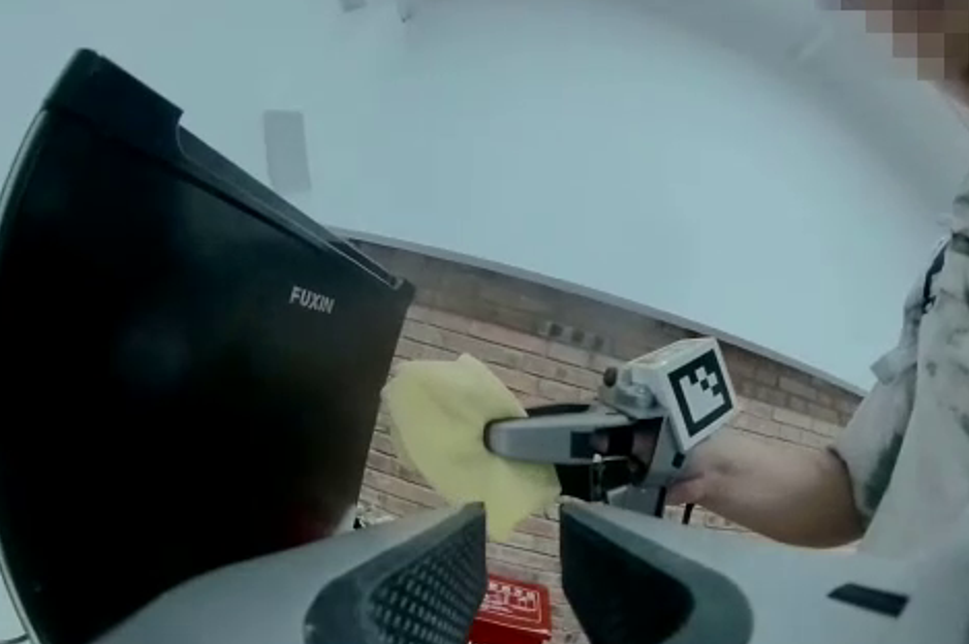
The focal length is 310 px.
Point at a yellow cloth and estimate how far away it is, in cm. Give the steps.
Position in the image: (443, 405)
Edges: (396, 369), (545, 507)
Size in the image = √((545 − 396)² + (507 − 369)²) = 203 px
Physical size ≈ 14.3 cm
Depth = focal length × physical size ÷ size in the image = 310 × 14.3 ÷ 203 = 21.8 cm
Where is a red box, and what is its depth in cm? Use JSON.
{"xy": [511, 628], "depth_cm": 64.3}
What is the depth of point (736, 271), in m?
0.797
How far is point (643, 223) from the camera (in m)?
0.782
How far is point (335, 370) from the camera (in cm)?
29.3
